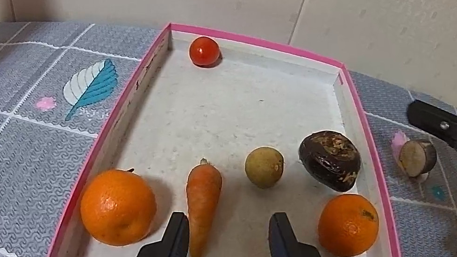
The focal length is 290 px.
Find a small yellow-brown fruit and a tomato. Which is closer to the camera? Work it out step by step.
Small yellow-brown fruit: pixel (264, 167), depth ≈ 17.7 cm
Tomato: pixel (204, 51), depth ≈ 25.6 cm
Comparison: 17.7 < 25.6
Answer: small yellow-brown fruit
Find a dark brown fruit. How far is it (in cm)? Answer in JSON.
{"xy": [331, 154], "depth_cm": 19.0}
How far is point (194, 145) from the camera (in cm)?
20.5
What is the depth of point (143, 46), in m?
0.280
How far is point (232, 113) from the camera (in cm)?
23.3
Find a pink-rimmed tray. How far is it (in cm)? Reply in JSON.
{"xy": [116, 128], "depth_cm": 18.2}
